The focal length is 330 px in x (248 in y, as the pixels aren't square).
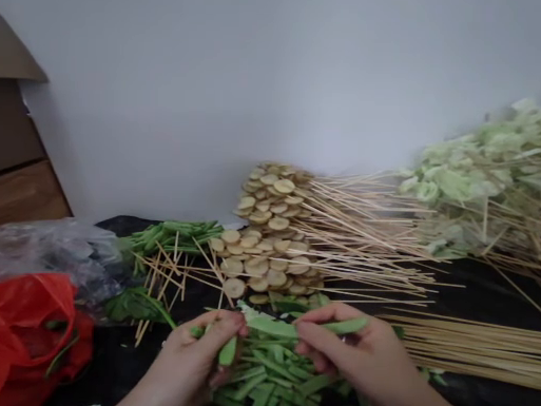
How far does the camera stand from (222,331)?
269 mm

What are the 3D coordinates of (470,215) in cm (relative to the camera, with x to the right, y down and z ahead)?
(33.8, 3.0, 58.1)

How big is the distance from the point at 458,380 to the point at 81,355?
405 millimetres

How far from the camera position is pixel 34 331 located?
32.1 cm

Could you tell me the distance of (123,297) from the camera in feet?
1.434

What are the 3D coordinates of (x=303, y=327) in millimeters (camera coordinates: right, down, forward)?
(27, 140, 270)

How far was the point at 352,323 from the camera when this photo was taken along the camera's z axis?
10.61 inches

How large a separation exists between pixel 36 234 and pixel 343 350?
43.0cm

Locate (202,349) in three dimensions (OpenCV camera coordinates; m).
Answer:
(-0.056, 0.159, 0.255)

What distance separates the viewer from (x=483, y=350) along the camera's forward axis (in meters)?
0.377

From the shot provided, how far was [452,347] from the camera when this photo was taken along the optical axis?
1.253 feet

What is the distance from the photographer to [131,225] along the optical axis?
0.686 m

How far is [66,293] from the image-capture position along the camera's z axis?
0.360 m

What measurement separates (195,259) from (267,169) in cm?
23.6

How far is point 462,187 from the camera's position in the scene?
555 mm

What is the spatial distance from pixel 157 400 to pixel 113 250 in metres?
0.332
